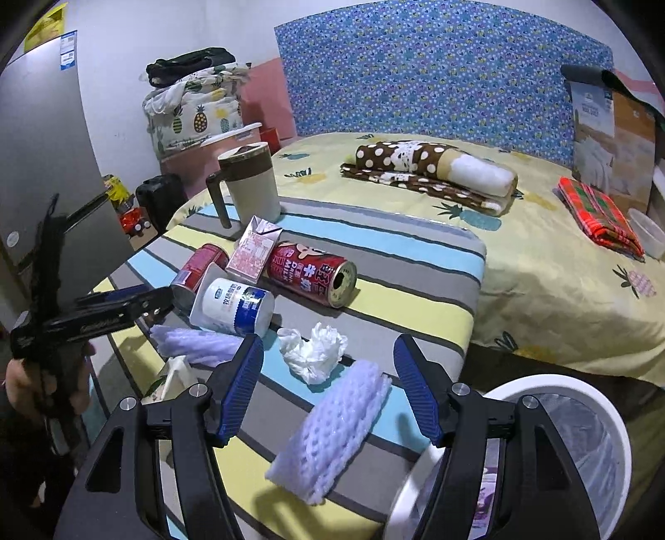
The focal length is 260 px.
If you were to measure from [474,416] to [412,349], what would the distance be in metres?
0.044

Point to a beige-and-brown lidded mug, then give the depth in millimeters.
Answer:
[249, 187], 370 millimeters

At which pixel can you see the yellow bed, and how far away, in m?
(540,270), 0.344 m

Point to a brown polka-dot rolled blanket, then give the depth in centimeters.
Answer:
(420, 168), 60.9 centimeters

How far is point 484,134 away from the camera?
0.932 metres

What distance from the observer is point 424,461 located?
0.127 metres

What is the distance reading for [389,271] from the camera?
28.9 cm

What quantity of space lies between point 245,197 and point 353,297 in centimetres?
24.2

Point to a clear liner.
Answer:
(586, 450)

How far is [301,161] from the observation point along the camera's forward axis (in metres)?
0.992

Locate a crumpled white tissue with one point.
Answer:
(314, 353)

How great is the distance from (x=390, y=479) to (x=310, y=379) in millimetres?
98

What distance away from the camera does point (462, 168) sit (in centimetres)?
51.8

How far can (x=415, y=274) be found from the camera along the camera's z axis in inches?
10.97

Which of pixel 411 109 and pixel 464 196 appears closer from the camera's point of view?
pixel 464 196

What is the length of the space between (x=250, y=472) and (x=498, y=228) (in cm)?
58.6

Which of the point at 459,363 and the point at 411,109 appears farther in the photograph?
the point at 411,109

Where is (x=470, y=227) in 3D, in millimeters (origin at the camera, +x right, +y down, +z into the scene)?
(306, -102, 470)

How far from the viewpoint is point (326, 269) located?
234 millimetres

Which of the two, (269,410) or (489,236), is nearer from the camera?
(269,410)

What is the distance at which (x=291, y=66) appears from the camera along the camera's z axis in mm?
1150

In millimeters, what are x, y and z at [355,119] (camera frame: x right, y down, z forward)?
(168, -879, 1232)
